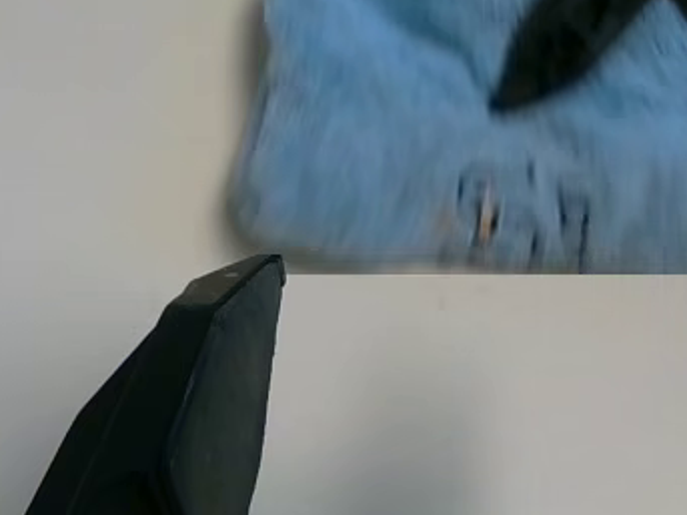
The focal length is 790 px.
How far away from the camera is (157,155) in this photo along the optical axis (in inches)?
9.92

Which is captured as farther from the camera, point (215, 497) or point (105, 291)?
point (105, 291)

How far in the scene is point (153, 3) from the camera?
281 millimetres

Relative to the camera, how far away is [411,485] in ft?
0.693

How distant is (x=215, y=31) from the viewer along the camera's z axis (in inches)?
10.93

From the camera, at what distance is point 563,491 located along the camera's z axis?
21.3 cm

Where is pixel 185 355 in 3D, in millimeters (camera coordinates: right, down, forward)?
(-17, 11, 91)

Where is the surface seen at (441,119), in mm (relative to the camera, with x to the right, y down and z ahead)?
(30, -42, 240)

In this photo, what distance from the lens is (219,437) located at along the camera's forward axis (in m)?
0.093

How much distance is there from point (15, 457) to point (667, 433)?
0.176 metres

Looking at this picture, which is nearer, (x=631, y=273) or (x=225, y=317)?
(x=225, y=317)

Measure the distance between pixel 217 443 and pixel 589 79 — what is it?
0.197 m

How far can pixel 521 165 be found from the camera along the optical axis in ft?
0.781

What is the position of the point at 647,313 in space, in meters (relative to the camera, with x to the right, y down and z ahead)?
(0.097, 0.018, 0.242)

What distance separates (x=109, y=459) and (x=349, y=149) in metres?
0.167

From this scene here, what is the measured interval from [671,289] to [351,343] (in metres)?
0.107

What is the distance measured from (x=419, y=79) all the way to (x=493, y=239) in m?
0.055

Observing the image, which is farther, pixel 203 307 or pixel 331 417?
pixel 331 417

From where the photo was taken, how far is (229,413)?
96mm

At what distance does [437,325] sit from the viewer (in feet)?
0.767

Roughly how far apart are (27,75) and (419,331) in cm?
14.7
